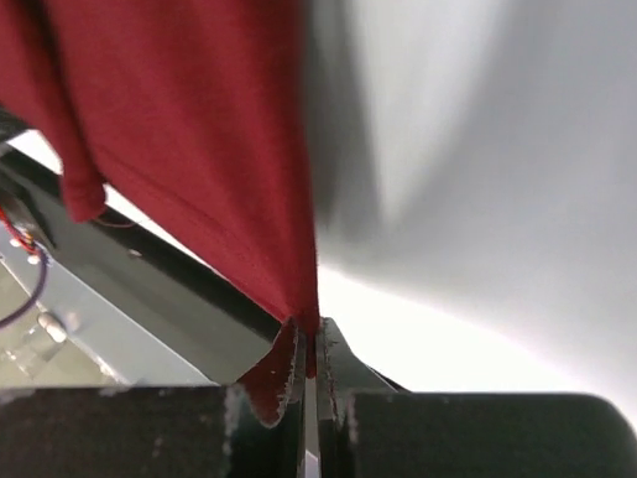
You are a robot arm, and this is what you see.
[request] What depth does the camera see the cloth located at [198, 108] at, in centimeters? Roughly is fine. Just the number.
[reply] 13
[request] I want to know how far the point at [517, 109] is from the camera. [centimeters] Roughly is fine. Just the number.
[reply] 9
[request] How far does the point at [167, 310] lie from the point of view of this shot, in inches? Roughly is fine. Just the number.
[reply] 13
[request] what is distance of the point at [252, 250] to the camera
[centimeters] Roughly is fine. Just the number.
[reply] 16
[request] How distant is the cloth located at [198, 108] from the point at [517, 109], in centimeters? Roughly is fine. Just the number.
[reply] 8
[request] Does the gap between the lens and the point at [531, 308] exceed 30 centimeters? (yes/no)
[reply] no
